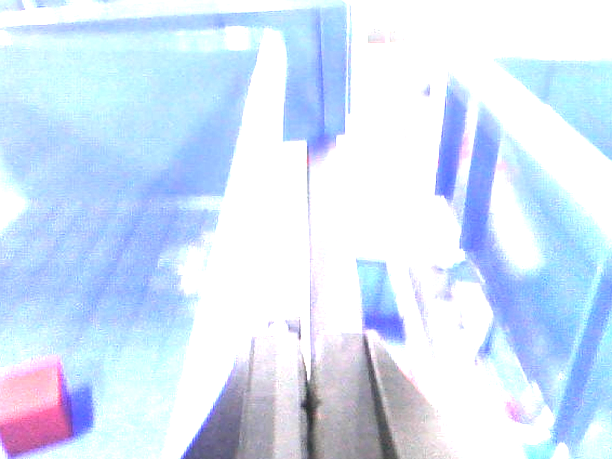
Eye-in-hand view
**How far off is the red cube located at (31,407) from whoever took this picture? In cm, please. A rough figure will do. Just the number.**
29

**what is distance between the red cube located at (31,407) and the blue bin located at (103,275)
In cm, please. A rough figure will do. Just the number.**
17

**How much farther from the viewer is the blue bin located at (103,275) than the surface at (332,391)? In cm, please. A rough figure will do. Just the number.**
36

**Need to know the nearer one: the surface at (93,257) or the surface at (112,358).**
surface at (112,358)

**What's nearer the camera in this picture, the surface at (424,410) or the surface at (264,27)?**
surface at (424,410)

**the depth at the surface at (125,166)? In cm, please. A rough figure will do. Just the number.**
54

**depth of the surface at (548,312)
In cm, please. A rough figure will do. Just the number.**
31

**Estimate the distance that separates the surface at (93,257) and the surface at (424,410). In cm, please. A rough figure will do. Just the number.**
44

